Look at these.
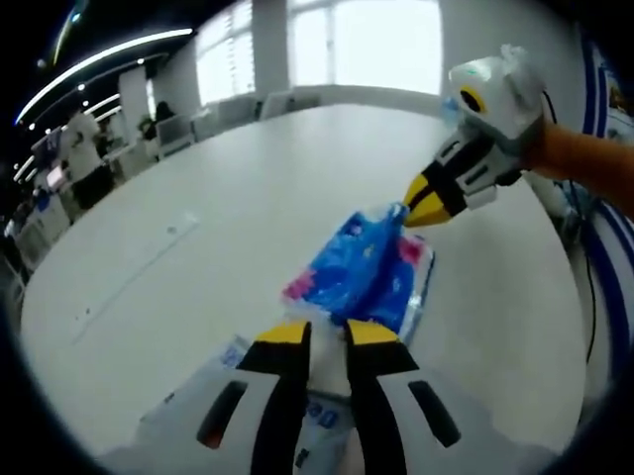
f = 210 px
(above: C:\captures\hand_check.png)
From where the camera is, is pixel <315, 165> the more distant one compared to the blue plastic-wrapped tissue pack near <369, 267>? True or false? True
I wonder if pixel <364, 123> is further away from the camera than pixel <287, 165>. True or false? True
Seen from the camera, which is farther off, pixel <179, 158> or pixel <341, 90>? Pixel <341, 90>
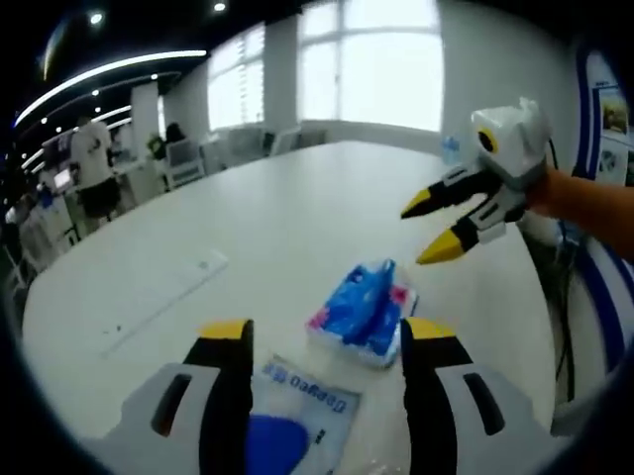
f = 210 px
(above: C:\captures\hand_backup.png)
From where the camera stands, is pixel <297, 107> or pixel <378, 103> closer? Pixel <378, 103>
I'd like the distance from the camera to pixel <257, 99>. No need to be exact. 2.66 metres
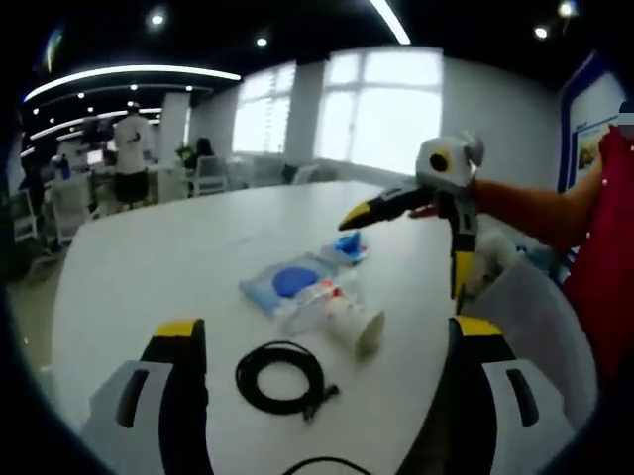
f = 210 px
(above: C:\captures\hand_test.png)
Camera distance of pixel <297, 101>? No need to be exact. 3.00 metres
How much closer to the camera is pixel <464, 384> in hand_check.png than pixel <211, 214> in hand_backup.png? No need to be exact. 0.39 metres
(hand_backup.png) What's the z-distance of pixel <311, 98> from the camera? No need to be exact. 2.28 metres
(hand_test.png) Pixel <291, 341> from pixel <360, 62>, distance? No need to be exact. 3.31 metres
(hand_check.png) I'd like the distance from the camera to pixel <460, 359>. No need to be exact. 0.12 metres
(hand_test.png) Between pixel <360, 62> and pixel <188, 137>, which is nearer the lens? Pixel <360, 62>
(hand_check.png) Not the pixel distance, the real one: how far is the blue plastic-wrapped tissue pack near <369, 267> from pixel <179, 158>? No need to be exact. 0.73 metres
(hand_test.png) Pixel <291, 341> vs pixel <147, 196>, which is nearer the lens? Pixel <291, 341>
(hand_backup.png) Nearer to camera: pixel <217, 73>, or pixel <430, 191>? Pixel <430, 191>
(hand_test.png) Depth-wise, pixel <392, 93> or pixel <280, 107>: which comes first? Pixel <392, 93>
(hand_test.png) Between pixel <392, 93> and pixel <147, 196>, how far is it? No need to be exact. 3.53 metres
